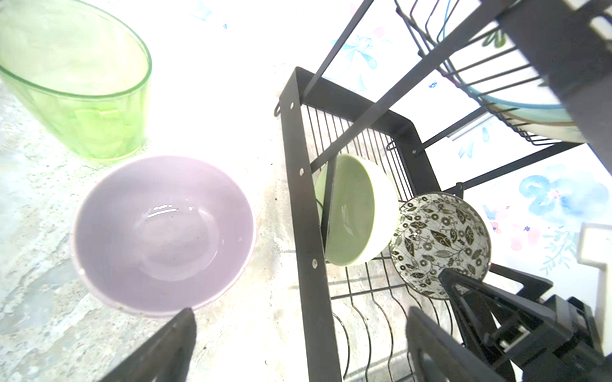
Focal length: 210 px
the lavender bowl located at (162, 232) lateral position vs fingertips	Left 0.126 m
